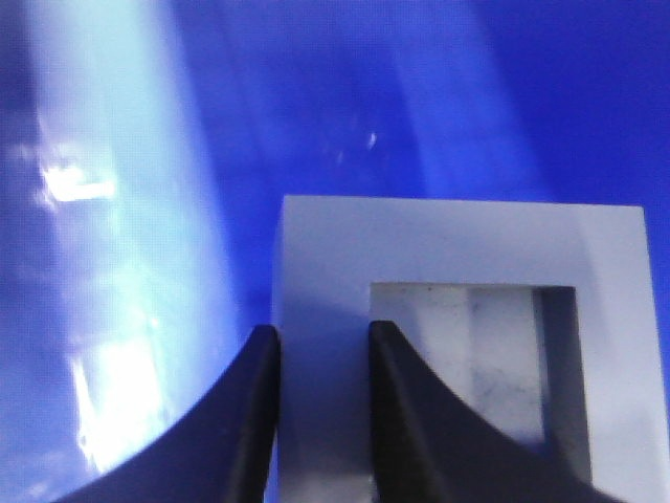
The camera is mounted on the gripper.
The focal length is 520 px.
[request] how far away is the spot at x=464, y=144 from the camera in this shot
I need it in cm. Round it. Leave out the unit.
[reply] 28
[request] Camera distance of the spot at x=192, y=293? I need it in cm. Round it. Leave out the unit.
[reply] 23
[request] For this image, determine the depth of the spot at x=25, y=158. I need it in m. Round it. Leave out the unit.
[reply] 0.23
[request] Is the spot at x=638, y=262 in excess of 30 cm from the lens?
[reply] No
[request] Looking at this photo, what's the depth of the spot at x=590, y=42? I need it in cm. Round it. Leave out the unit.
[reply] 29
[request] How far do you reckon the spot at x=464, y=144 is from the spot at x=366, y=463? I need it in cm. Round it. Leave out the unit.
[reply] 21
